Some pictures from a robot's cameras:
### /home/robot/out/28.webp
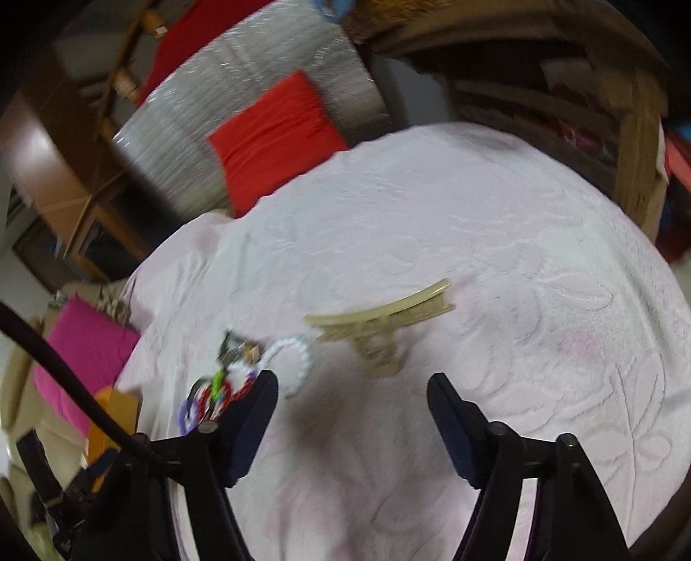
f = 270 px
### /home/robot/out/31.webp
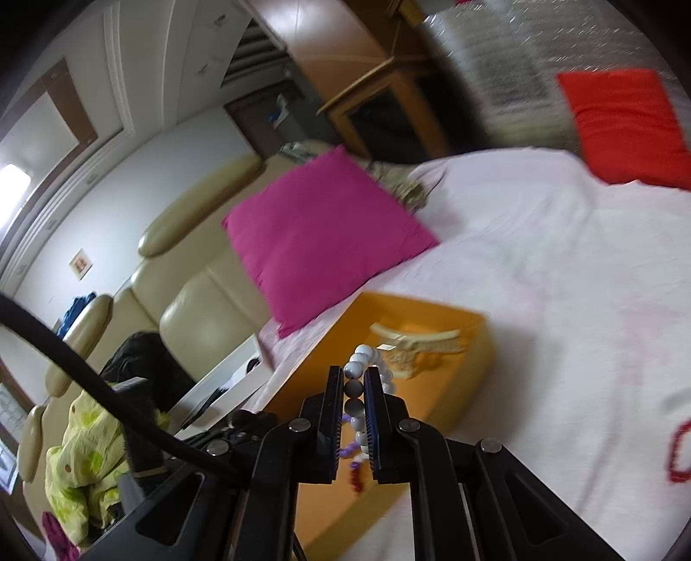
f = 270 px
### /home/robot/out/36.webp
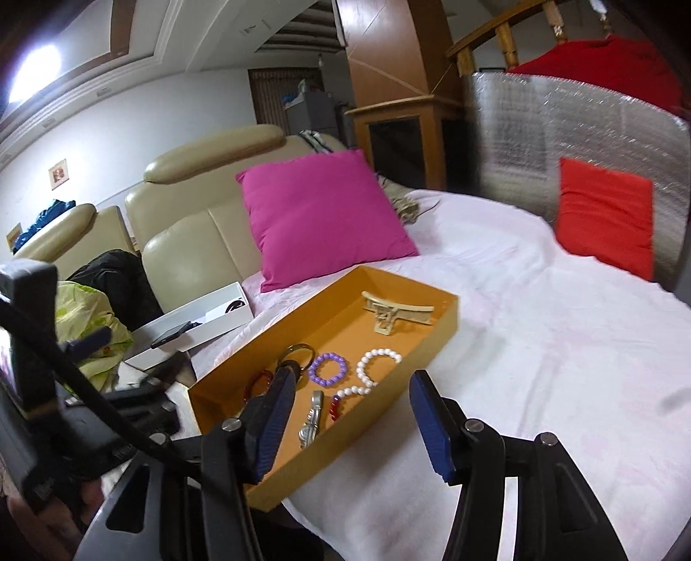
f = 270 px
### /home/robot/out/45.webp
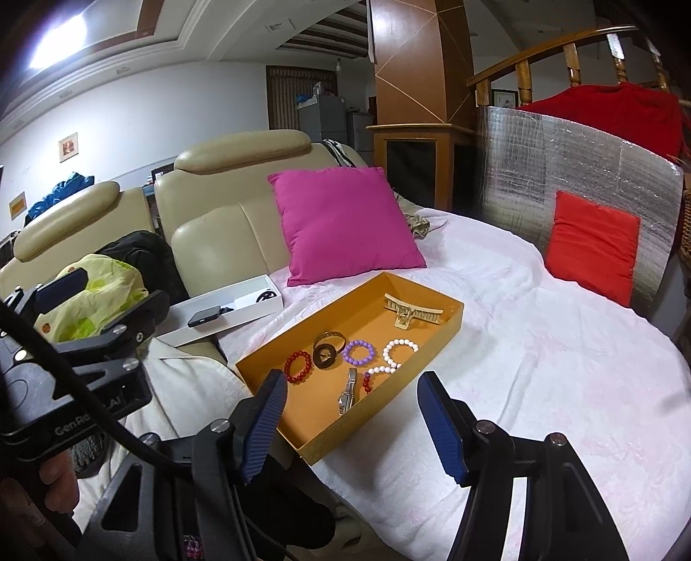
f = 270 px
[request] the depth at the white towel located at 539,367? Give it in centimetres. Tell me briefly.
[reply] I'd say 37.6 cm.
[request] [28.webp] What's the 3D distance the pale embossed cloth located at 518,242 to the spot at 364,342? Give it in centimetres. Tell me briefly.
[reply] Close to 17.6 cm.
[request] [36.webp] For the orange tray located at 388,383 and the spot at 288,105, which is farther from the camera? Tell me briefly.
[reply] The spot at 288,105, it's more distant.
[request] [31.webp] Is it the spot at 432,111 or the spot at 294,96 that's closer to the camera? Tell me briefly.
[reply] The spot at 432,111 is closest.
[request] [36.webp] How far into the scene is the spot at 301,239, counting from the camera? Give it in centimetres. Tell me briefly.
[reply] Depth: 56.9 cm.
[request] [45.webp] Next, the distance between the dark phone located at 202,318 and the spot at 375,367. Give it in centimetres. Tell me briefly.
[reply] Close to 35.6 cm.
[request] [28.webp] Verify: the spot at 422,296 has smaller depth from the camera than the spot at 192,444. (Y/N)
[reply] N.
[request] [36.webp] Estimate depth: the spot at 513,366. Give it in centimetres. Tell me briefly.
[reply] 30.6 cm, roughly.
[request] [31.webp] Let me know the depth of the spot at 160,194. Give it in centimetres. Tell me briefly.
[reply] Depth: 297.5 cm.
